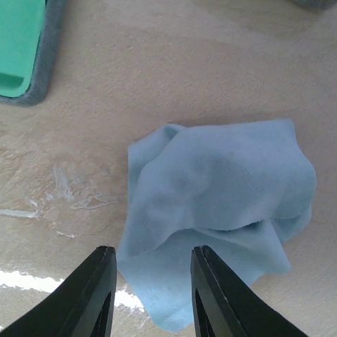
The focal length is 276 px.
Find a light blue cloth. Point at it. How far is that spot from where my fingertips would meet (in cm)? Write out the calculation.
Where the fingertips would meet: pixel (154, 262), depth ≈ 9.6 cm
Light blue cloth: pixel (223, 182), depth ≈ 10.3 cm
Ahead = object depth - fingertip depth = 10.3 - 9.6 = 0.7 cm
Right of the fingertips ≈ 2.6 cm
Down from the fingertips ≈ -2.7 cm
Straight-line distance = √(ahead² + right² + down²) = √(0.7² + 2.6² + (-2.7)²) = 3.8 cm
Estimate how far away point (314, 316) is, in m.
0.124
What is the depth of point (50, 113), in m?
0.121
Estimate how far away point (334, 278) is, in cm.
12.4
